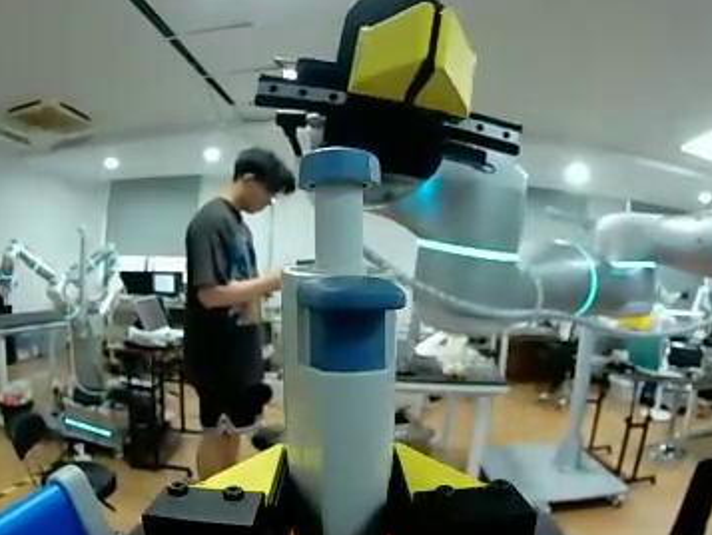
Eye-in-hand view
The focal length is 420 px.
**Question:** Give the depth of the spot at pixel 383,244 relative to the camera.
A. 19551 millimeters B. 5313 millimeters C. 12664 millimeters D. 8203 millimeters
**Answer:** B

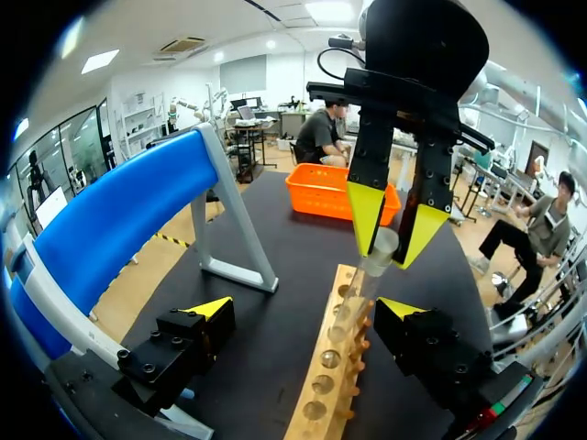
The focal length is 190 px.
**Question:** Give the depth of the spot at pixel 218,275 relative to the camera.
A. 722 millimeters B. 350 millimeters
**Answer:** B

